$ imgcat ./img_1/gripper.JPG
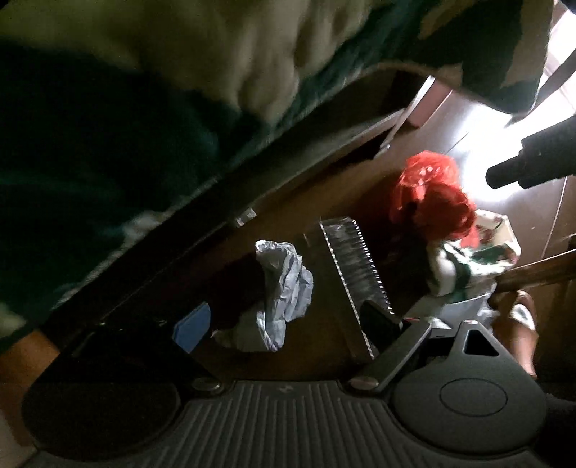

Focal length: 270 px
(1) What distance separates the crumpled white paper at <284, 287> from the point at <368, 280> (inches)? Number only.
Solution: 3.5
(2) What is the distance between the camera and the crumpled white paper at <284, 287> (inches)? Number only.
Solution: 10.3
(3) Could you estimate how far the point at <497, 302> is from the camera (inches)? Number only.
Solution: 11.7
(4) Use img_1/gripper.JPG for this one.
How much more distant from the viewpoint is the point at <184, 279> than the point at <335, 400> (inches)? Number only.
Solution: 9.7
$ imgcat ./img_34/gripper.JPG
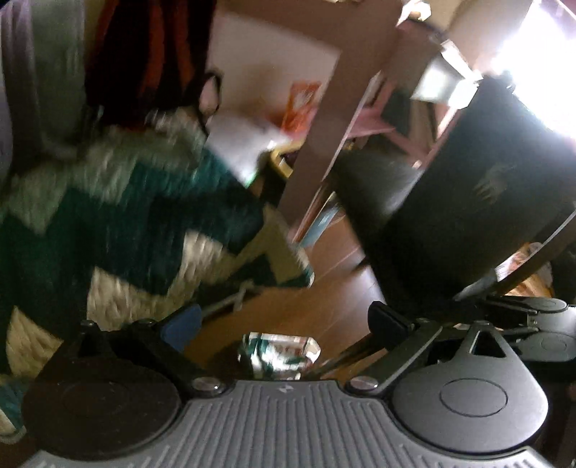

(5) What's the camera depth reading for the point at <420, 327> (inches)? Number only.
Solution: 3.6
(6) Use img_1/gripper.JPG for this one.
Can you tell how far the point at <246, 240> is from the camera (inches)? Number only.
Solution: 12.5
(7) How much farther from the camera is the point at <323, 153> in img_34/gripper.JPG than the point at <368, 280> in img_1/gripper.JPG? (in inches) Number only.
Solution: 6.6
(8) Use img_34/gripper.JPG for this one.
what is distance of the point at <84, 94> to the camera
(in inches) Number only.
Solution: 13.5
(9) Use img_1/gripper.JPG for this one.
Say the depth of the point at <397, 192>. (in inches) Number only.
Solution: 11.5
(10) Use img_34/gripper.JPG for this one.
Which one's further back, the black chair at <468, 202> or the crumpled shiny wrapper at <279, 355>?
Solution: crumpled shiny wrapper
